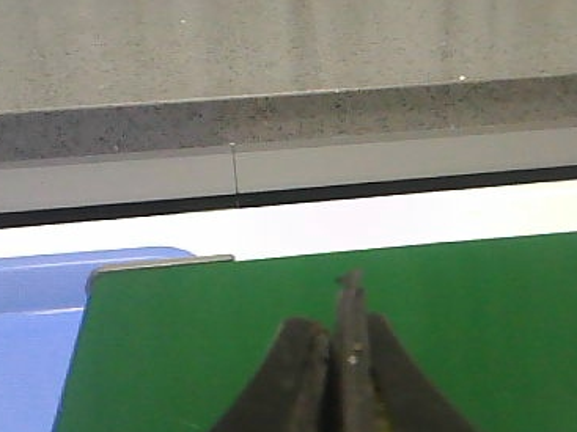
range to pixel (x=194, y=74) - 0.606 m
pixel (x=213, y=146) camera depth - 0.590 m
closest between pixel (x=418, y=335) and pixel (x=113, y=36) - pixel (x=418, y=335)
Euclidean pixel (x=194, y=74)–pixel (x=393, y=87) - 0.158 m
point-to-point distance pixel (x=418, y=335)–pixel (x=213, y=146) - 0.272 m
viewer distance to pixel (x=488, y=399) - 0.334 m
